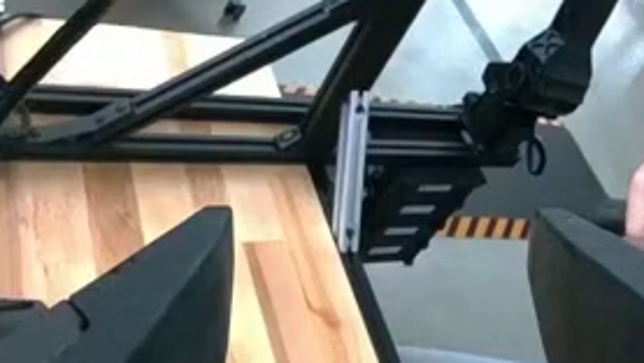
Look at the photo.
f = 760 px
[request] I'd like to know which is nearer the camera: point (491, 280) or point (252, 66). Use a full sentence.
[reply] Of point (252, 66) and point (491, 280), the one nearer the lens is point (252, 66).
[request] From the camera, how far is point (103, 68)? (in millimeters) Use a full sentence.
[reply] The photo places point (103, 68) at a depth of 752mm.
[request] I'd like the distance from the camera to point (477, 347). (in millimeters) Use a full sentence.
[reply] The scene depth at point (477, 347) is 1908mm.
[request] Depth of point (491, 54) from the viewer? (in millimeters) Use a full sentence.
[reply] Point (491, 54) lies at roughly 2782mm from the camera.
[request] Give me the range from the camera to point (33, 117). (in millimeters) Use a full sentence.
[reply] The estimated depth of point (33, 117) from the camera is 672mm.
